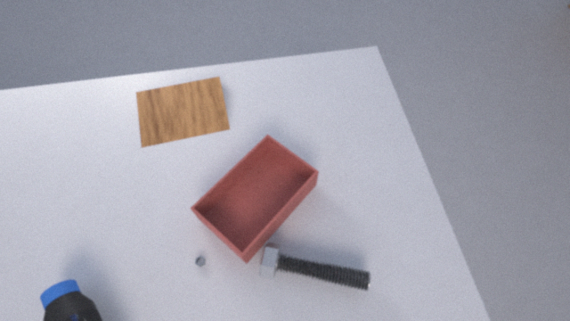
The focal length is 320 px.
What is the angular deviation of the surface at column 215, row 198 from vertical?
About 1 deg
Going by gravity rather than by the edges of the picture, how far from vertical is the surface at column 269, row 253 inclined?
About 88 deg
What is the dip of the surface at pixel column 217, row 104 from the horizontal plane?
About 9 deg
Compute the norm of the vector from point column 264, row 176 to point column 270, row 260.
About 0.109 metres
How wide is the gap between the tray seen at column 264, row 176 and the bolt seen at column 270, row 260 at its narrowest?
About 0.005 metres
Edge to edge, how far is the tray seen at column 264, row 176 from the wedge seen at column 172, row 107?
About 0.061 metres
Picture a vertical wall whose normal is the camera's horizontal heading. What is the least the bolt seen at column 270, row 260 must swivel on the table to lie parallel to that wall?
About 12 deg
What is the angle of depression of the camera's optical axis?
About 61 deg
